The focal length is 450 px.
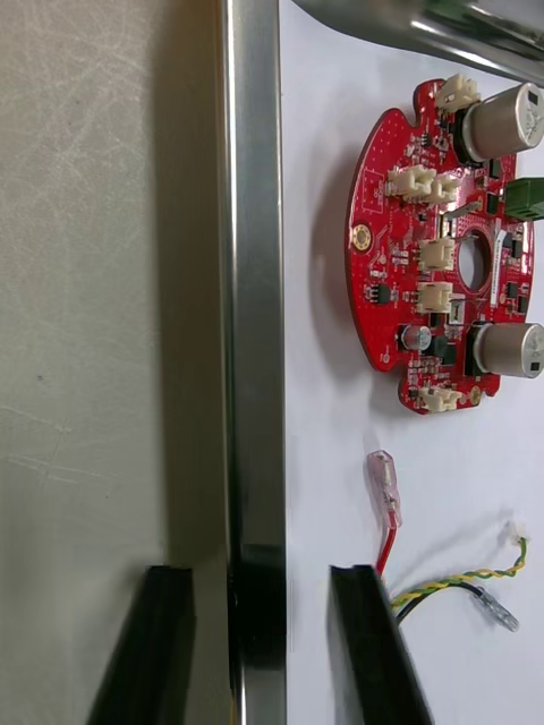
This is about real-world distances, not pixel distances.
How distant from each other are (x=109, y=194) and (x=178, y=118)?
2.4cm

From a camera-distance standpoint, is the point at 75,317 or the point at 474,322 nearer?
the point at 75,317

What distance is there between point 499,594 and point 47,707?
158 millimetres

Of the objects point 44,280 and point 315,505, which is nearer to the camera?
point 44,280

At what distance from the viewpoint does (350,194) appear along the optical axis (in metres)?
0.117

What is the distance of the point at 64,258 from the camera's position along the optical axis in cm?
9.3

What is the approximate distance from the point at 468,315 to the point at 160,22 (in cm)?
11.6

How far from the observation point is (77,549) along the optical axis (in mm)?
99

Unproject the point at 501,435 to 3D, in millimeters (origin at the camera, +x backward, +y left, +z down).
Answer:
(-163, -88, 27)

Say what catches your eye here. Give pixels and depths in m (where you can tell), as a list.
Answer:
- cable (453, 580)
- board (448, 244): 0.124 m
- table (102, 284): 0.097 m

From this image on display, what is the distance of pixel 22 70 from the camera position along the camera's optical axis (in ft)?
0.284

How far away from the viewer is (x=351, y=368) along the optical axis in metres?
0.129

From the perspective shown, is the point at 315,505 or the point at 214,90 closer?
the point at 214,90

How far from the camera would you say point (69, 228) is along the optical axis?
93mm

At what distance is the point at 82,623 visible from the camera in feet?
0.332

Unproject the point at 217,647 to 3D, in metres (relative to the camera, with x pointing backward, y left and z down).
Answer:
(-0.115, 0.012, 0.074)

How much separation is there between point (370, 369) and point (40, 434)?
0.291 ft

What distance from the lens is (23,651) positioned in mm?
96
